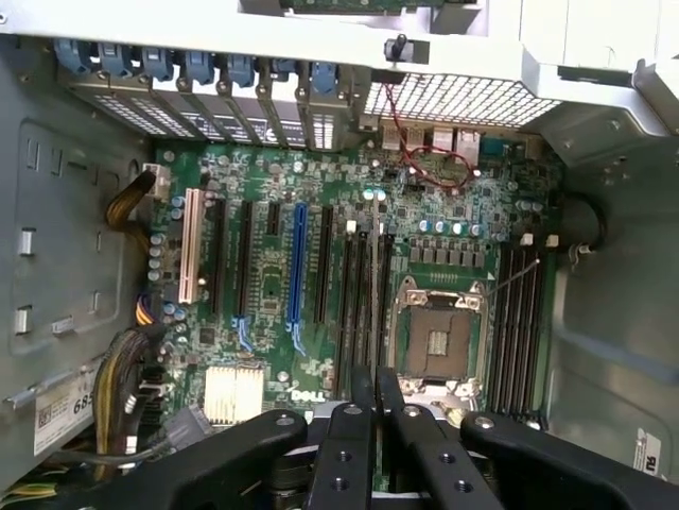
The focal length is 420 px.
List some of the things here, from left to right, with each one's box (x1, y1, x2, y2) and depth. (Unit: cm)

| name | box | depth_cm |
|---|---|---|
| metal computer case | [0, 0, 679, 481] | 27.4 |
| black cable bundle | [53, 440, 172, 470] | 25.1 |
| black cable bundle | [93, 329, 152, 480] | 24.6 |
| black cable bundle | [105, 171, 156, 253] | 25.6 |
| green motherboard | [149, 137, 562, 425] | 32.8 |
| red wire | [383, 85, 474, 190] | 32.5 |
| black cable bundle | [559, 191, 608, 253] | 30.0 |

